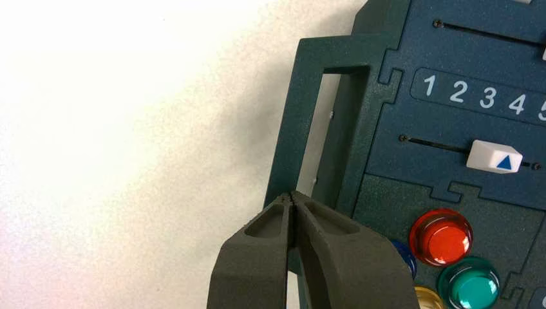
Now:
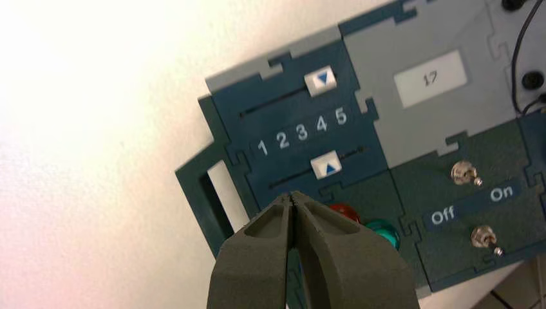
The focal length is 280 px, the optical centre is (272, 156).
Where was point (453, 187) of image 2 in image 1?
out of view
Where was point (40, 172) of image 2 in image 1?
[156, 190]
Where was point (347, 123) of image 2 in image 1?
out of view
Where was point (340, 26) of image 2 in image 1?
out of view
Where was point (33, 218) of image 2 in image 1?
[135, 239]
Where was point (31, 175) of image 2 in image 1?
[146, 191]
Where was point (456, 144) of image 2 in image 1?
out of view
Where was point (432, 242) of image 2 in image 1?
out of view
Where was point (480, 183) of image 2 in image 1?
out of view
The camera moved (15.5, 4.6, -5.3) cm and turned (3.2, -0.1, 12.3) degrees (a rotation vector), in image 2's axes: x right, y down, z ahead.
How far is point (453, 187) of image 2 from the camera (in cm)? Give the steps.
In image 1: out of view, so can't triangulate
Estimated depth ≈ 20.7 cm
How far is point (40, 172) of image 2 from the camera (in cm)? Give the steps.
In image 1: (156, 190)
Lens distortion: small
Corrected for the turn = (156, 190) rotated by (-3.2, 0.1, -12.3) degrees = (167, 230)
Shift in x = 167 - 40 = 127 px
Pixels from centre = 167 - 272 = -105 px
Depth = (focal length · move right - pixels from centre · move ahead) / shift = (280 · 15.5 - (-105) · (-5.3)) / 127 = (4340 - 556.5) / 127 = 3783.5 / 127 = 29.8 cm
